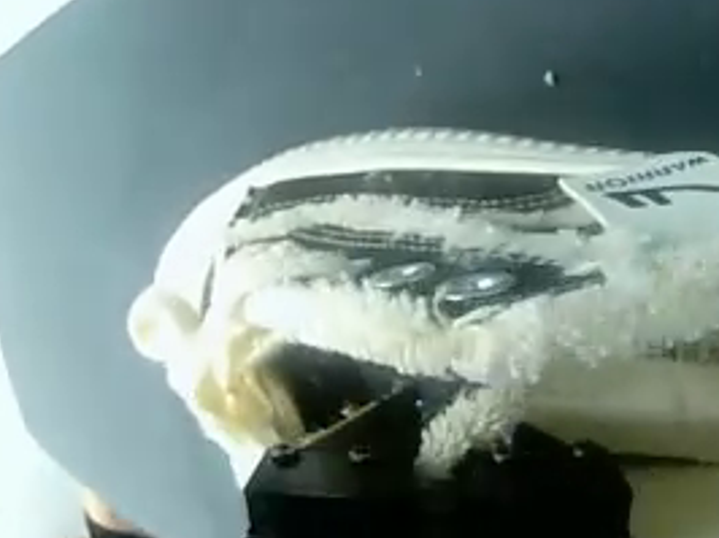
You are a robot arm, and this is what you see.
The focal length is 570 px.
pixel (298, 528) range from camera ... 79 millimetres
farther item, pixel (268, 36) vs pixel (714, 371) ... pixel (268, 36)
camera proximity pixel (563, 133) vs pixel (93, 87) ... pixel (563, 133)
